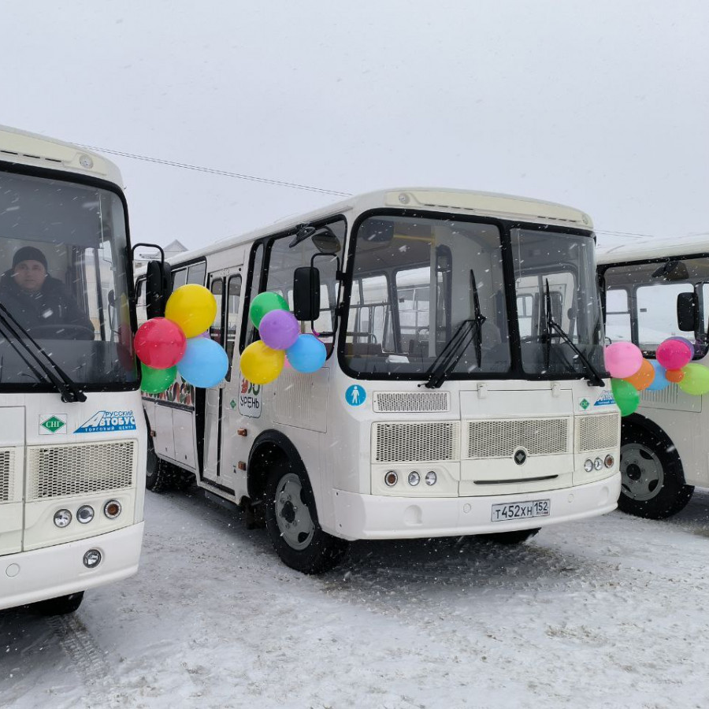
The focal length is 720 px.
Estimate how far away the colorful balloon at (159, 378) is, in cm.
448.4
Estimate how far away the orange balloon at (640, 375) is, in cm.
635.2
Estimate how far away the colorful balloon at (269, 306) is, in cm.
553.9
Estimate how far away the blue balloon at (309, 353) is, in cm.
503.5
